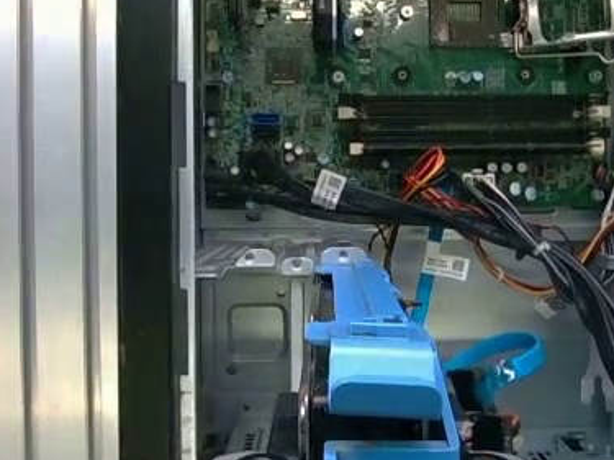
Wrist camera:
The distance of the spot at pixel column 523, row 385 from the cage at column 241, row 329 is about 0.180 m.
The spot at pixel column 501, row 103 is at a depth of 0.378 m.
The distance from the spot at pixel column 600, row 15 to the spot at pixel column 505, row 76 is 0.068 m.
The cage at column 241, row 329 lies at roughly 0.409 m from the camera.
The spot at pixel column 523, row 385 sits 0.414 m from the camera.
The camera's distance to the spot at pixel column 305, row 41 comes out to 0.384 m.
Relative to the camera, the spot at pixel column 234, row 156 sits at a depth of 0.387 m.
